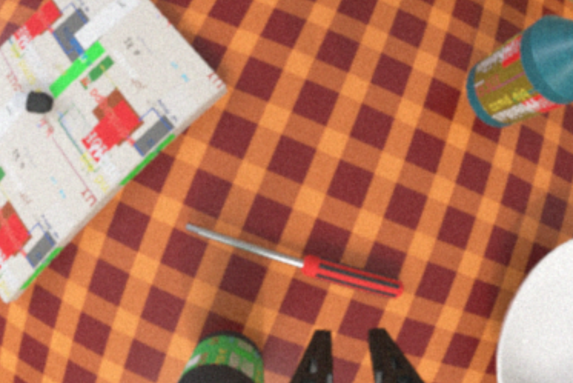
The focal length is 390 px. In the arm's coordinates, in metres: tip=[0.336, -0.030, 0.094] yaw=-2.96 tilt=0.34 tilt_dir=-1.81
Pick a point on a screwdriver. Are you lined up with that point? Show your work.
Screwdriver: at (315, 266)
Spot straight below the gripper: (311, 278)
Offset right in the picture: about 0.002 m
Offset up in the picture: about 0.011 m
Picture right, in the arm's axes = (cos(yaw), sin(yaw)) = (cos(-2.96), sin(-2.96)) = (-0.984, -0.181)
Picture up, in the arm's axes = (-sin(yaw), cos(yaw)) = (0.181, -0.984)
Move = offset right * picture right + offset up * picture up = 0.002 * (-0.984, -0.181) + 0.011 * (0.181, -0.984) = (0.000, -0.011) m
New position = tip + move = (0.336, -0.030) + (0.000, -0.011) = (0.336, -0.041) m
Distance to move = sqrt(0.000^2 + (-0.011)^2) = 0.011 m
Lined up (within 0.02 m)? 0.011 < 0.02, so yes
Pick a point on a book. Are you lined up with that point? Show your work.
Book: at (88, 129)
Spot straight below the gripper: (311, 278)
Offset right in the picture: about -0.162 m
Offset up in the picture: about 0.104 m
Picture right, in the arm's axes = (cos(yaw), sin(yaw)) = (cos(-2.96), sin(-2.96)) = (-0.984, -0.181)
Picture up, in the arm's axes = (-sin(yaw), cos(yaw)) = (0.181, -0.984)
Move = offset right * picture right + offset up * picture up = -0.162 * (-0.984, -0.181) + 0.104 * (0.181, -0.984) = (0.178, -0.073) m
New position = tip + move = (0.336, -0.030) + (0.178, -0.073) = (0.514, -0.103) m
Distance to move = sqrt(0.178^2 + (-0.073)^2) = 0.192 m
Lined up (within 0.02 m)? 0.192 >= 0.02, so no
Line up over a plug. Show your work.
Plug: at (33, 102)
Spot straight below the gripper: (311, 278)
Offset right in the picture: about -0.206 m
Offset up in the picture: about 0.123 m
Picture right, in the arm's axes = (cos(yaw), sin(yaw)) = (cos(-2.96), sin(-2.96)) = (-0.984, -0.181)
Picture up, in the arm's axes = (-sin(yaw), cos(yaw)) = (0.181, -0.984)
Move = offset right * picture right + offset up * picture up = -0.206 * (-0.984, -0.181) + 0.123 * (0.181, -0.984) = (0.225, -0.084) m
New position = tip + move = (0.336, -0.030) + (0.225, -0.084) = (0.561, -0.114) m
Distance to move = sqrt(0.225^2 + (-0.084)^2) = 0.240 m
Already lined up (within 0.02 m)? 0.240 >= 0.02, so no
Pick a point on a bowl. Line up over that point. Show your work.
Bowl: at (566, 333)
Spot straight below the gripper: (311, 278)
Offset right in the picture: about 0.234 m
Offset up in the picture: about -0.075 m
Picture right, in the arm's axes = (cos(yaw), sin(yaw)) = (cos(-2.96), sin(-2.96)) = (-0.984, -0.181)
Picture up, in the arm's axes = (-sin(yaw), cos(yaw)) = (0.181, -0.984)
Move = offset right * picture right + offset up * picture up = 0.234 * (-0.984, -0.181) + (-0.075) * (0.181, -0.984) = (-0.244, 0.031) m
New position = tip + move = (0.336, -0.030) + (-0.244, 0.031) = (0.092, 0.001) m
Distance to move = sqrt((-0.244)^2 + 0.031^2) = 0.246 m
Already lined up (within 0.02 m)? 0.246 >= 0.02, so no
